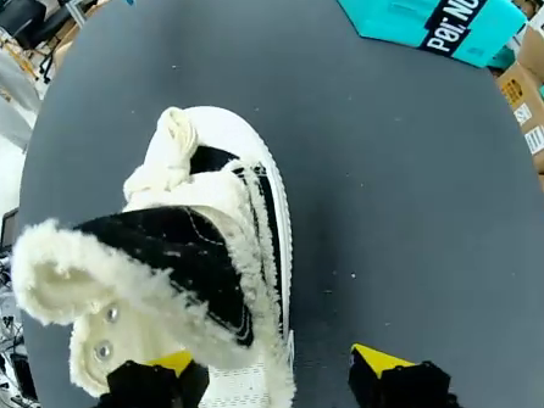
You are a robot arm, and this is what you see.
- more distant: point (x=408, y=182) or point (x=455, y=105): Point (x=455, y=105)
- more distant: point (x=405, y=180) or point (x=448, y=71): Point (x=448, y=71)
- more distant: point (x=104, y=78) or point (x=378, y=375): Point (x=104, y=78)
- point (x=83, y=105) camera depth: 23.5 centimetres
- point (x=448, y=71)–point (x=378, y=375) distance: 36.8 centimetres
